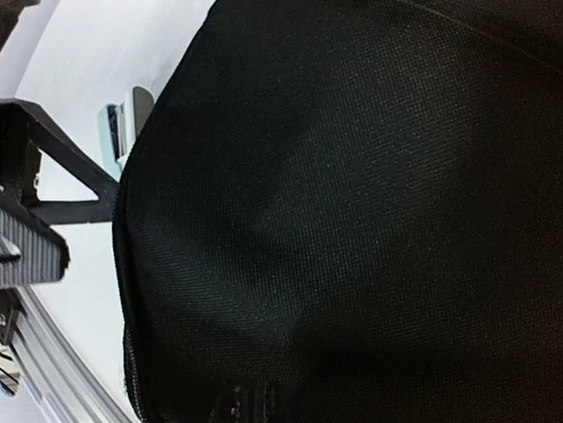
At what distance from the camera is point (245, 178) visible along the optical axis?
136 mm

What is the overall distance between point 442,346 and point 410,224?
3.8 cm

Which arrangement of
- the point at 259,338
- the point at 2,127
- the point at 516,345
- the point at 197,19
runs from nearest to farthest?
the point at 516,345 < the point at 259,338 < the point at 2,127 < the point at 197,19

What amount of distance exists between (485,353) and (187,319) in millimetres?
100

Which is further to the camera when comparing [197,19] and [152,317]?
[197,19]

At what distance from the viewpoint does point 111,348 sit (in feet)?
1.021

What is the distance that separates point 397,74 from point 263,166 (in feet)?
0.178

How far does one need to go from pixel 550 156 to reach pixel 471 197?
0.094 ft

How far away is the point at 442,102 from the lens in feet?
0.362

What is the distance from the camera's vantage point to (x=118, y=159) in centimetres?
29.8

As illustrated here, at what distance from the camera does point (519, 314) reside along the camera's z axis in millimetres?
98

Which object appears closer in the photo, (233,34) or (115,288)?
(233,34)

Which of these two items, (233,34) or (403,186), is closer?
(403,186)

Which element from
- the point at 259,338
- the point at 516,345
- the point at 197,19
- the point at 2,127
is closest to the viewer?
the point at 516,345

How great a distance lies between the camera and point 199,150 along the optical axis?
0.474ft

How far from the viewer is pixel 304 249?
12.5 centimetres

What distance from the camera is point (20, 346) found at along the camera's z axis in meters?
0.371

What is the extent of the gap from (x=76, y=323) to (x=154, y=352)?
0.259 meters

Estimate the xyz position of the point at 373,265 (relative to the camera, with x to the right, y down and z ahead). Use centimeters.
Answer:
(2.8, 1.6, 11.7)

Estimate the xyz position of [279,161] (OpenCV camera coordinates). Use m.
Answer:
(-0.001, -0.017, 0.132)

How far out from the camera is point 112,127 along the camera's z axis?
12.09 inches

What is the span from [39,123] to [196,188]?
93 millimetres

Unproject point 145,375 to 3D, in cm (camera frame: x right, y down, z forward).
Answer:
(-4.8, 5.9, 12.9)
